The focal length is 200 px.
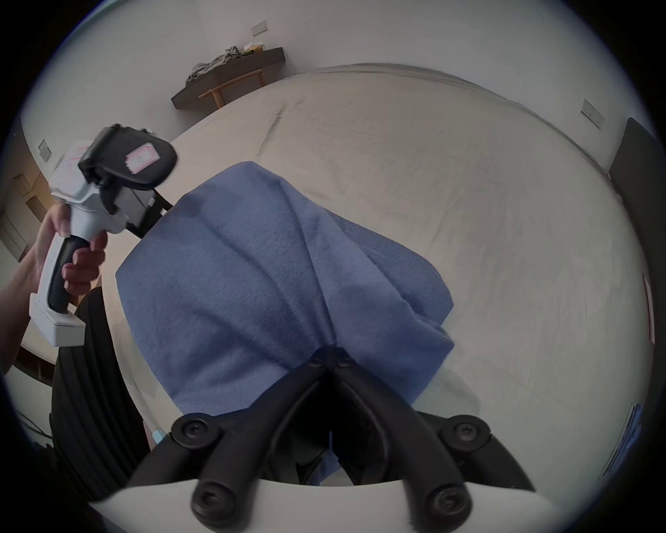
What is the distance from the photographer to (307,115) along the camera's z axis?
32.0 centimetres

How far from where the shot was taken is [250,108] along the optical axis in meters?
0.464

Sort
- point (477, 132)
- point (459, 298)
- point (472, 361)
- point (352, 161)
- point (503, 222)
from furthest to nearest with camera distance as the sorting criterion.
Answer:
point (477, 132)
point (352, 161)
point (503, 222)
point (459, 298)
point (472, 361)

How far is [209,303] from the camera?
0.130 metres

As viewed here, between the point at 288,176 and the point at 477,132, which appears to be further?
the point at 477,132

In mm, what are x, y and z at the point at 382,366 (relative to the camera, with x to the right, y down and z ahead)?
(29, 60, 106)

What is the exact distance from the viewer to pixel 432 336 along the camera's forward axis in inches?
4.16

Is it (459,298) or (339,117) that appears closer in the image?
(459,298)

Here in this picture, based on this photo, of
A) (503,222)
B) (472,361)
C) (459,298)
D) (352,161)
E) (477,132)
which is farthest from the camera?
(477,132)

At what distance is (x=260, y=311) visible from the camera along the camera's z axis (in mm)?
128

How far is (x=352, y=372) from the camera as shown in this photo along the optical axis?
0.079m

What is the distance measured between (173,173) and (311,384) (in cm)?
50.9

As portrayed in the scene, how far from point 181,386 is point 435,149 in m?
0.377

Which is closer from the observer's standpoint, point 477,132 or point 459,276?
point 459,276

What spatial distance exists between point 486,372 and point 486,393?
16 mm

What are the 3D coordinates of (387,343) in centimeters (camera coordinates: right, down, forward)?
(3.2, 4.5, 10.8)

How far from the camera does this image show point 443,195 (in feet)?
0.560

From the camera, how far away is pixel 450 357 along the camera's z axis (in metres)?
0.108

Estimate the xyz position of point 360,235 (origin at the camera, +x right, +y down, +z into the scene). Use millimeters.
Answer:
(21, -24, 149)

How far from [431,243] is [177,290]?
219 mm

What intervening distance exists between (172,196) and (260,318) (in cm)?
31.5

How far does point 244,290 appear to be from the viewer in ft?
0.440

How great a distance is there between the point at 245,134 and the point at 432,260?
1.370ft
